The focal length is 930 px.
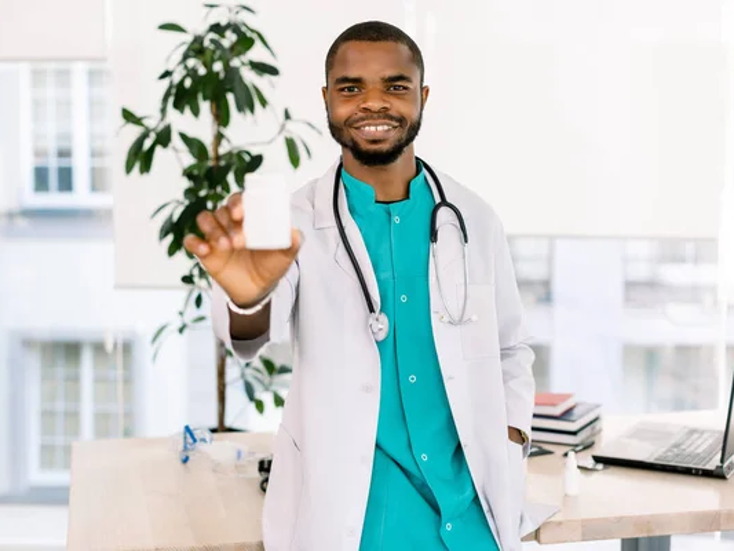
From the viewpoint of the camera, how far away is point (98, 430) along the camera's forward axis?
149 inches

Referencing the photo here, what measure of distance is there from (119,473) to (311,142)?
1.58 meters

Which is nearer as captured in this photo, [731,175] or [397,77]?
[397,77]

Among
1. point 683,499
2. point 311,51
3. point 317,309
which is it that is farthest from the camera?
point 311,51

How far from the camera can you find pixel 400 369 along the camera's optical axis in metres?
1.55

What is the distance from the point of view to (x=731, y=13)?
11.1 ft

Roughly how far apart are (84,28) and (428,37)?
1.22 meters

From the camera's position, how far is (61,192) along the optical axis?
364 centimetres

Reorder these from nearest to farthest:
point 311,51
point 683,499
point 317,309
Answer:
1. point 317,309
2. point 683,499
3. point 311,51

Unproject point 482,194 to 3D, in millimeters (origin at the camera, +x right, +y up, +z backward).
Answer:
(421, 293, -3390)

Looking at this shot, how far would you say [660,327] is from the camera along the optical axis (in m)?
3.71

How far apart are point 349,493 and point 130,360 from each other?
7.80 ft

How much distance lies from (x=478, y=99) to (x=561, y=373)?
3.81 ft

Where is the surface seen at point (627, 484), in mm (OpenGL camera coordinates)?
(569, -456, -2034)

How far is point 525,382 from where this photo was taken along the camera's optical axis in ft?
5.74

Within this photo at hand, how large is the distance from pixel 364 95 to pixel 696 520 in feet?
3.51

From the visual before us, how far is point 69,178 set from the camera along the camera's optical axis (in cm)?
365

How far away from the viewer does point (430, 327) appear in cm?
157

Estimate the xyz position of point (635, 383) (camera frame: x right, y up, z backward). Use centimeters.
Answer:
(109, -44, -377)

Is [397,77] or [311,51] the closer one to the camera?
[397,77]

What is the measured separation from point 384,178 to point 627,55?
6.78 ft

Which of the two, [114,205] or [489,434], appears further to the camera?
[114,205]

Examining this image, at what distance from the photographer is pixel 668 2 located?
338 cm
